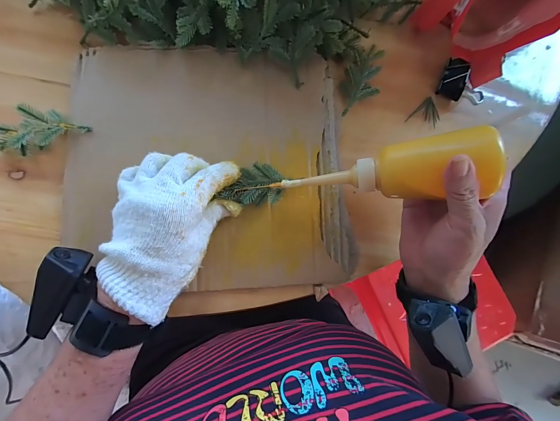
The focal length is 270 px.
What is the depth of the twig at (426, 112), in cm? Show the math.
Endpoints: (405, 119), (439, 119)
Physical size: about 4.1 cm
Apparent size = 439 - 405 = 34 px
Depth = focal length * physical size / apparent size = 270 * 4.1 / 34 = 32.6 cm
